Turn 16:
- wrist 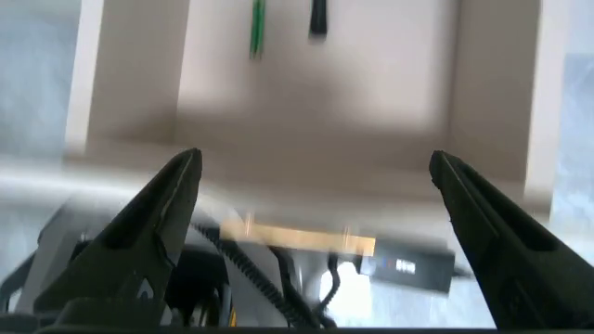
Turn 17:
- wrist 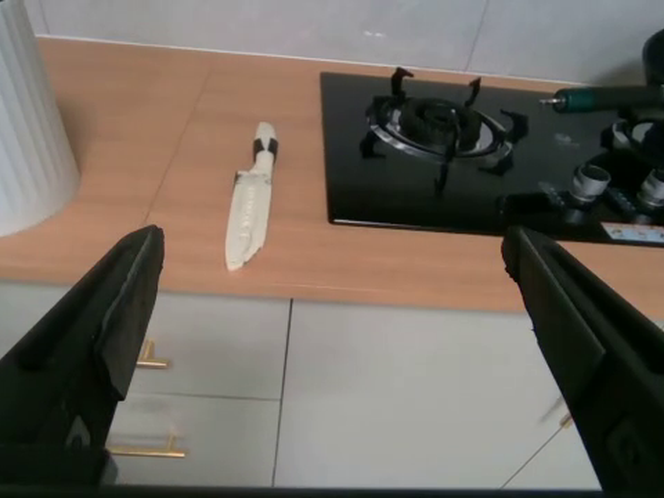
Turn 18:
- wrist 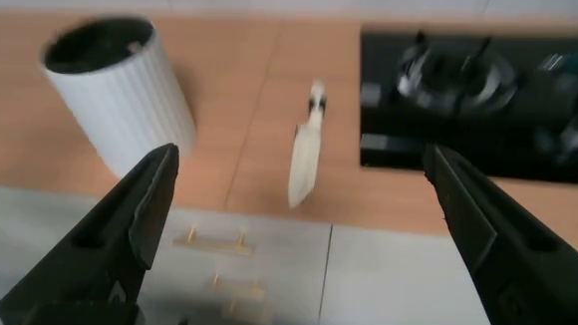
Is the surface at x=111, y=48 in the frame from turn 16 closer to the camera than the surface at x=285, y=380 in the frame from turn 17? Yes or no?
Yes

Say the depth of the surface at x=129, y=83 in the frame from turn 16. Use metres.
About 0.300 m

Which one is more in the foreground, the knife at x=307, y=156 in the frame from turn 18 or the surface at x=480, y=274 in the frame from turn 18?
The surface at x=480, y=274 in the frame from turn 18

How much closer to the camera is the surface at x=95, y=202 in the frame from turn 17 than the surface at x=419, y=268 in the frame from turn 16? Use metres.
0.232 m

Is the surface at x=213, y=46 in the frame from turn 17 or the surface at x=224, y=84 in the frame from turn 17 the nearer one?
The surface at x=224, y=84 in the frame from turn 17

